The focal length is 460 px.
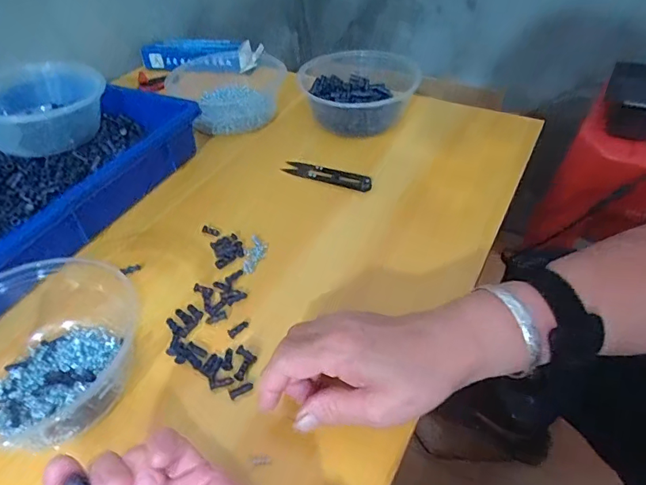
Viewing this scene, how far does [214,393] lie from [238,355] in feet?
0.102

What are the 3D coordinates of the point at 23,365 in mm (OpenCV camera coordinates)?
(-214, 88, 329)

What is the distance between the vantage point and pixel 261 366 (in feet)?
1.071

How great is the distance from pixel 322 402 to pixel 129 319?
0.181 meters

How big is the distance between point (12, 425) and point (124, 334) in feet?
0.287

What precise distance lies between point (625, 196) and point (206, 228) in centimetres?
52.4

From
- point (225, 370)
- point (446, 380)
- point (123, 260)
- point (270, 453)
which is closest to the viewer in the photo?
point (446, 380)

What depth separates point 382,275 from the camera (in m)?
0.388

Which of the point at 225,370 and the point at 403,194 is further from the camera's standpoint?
the point at 403,194

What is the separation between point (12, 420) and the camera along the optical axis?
298 mm

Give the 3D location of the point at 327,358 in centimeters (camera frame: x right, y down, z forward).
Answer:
(0.2, 6.4, 25.4)

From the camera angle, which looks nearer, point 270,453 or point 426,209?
point 270,453

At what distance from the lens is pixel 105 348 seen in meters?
0.332

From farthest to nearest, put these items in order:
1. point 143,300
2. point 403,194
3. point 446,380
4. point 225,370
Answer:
point 403,194 > point 143,300 > point 225,370 > point 446,380

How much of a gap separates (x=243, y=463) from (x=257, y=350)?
0.080 metres

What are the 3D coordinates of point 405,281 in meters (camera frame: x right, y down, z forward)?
(0.070, 0.034, 0.391)

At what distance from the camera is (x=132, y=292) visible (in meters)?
0.382

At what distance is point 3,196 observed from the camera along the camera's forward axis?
0.463 meters

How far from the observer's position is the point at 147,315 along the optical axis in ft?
1.189

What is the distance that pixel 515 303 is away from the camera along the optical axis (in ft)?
0.879

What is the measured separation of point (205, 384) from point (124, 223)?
0.691 feet

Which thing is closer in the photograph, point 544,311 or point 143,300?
point 544,311

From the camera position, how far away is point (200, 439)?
0.292 m
